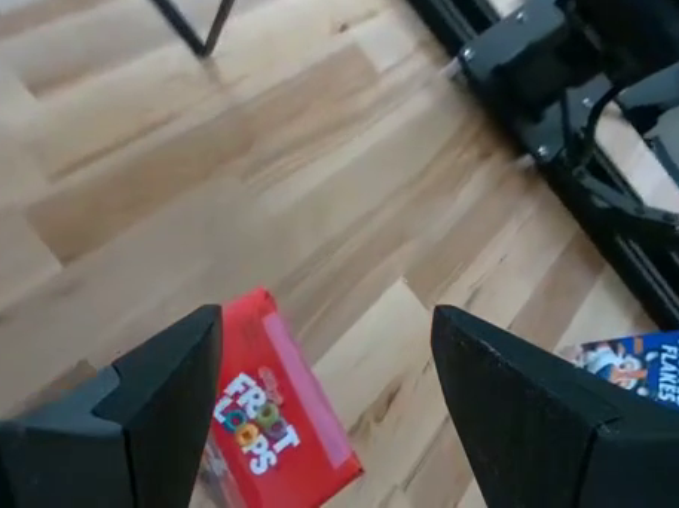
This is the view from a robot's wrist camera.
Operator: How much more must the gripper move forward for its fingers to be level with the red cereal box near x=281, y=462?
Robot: 2.1 centimeters
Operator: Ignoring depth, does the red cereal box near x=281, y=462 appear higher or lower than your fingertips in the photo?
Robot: lower
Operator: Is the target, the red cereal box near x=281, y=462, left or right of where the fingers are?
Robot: left
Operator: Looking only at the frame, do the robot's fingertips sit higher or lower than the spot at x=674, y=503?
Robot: higher
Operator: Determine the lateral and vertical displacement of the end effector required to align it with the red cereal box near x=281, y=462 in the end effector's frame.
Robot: 1.3 centimeters left and 6.0 centimeters down
